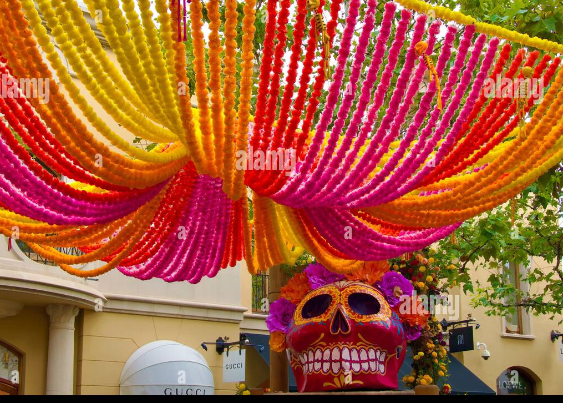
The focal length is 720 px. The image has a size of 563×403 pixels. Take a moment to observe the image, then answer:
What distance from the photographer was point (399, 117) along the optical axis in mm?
3708

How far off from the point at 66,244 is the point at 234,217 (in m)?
1.02

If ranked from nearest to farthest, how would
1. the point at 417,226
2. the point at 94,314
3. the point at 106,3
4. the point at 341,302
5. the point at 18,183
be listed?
the point at 106,3 < the point at 18,183 < the point at 417,226 < the point at 341,302 < the point at 94,314

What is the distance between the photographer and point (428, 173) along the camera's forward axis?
4.00 meters

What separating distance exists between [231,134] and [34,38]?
0.99 meters

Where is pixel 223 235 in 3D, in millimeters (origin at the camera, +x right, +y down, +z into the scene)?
(-362, 214, 4498)

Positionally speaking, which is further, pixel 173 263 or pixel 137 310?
pixel 137 310

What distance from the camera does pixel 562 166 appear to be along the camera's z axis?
754 centimetres

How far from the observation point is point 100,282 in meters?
13.5

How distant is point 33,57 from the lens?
313cm

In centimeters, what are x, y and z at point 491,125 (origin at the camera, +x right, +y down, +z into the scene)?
(117, -42, 403)

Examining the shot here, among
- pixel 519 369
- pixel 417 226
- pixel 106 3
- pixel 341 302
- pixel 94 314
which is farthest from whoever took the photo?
pixel 519 369

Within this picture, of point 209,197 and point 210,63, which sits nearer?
point 210,63

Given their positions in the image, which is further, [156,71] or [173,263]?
[173,263]

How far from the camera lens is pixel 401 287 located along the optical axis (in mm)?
6267

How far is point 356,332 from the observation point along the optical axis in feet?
19.0

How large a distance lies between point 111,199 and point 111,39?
3.71 feet

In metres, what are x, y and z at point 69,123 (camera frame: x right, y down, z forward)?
(-1.02, -0.38, 3.43)

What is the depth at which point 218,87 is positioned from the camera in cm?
333

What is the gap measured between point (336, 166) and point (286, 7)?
908 millimetres

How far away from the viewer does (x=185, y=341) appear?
14.6 meters

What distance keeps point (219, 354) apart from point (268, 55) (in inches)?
483

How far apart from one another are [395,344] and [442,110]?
2.71 m
